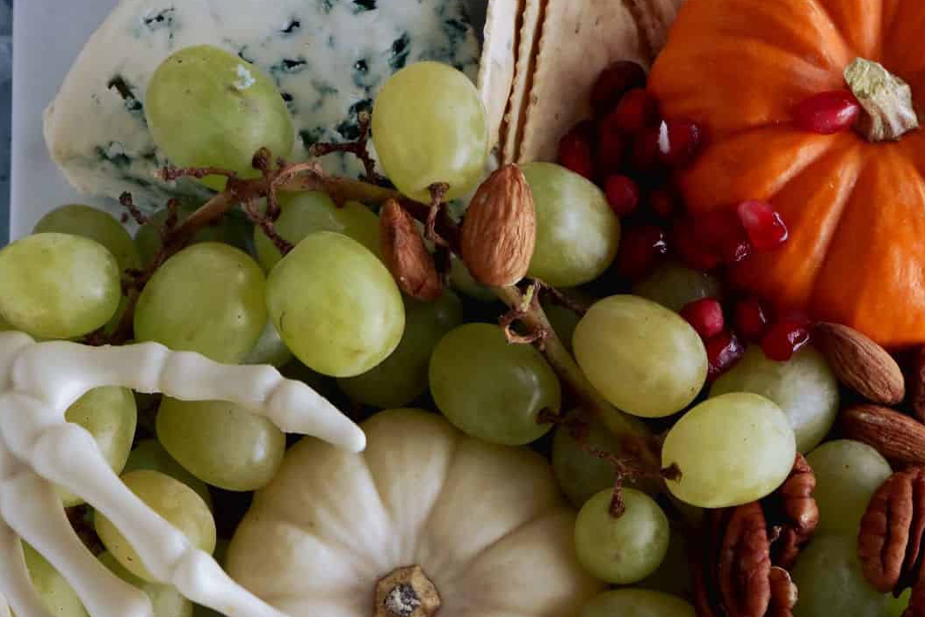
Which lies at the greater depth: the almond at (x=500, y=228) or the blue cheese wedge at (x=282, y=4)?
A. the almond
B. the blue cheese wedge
B. the blue cheese wedge
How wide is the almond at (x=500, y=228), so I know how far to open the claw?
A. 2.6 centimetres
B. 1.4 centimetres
B. 1.4 centimetres
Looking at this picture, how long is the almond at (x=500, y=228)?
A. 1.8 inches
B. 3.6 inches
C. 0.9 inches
C. 0.9 inches
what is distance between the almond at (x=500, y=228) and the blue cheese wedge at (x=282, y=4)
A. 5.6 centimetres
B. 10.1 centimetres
B. 10.1 centimetres
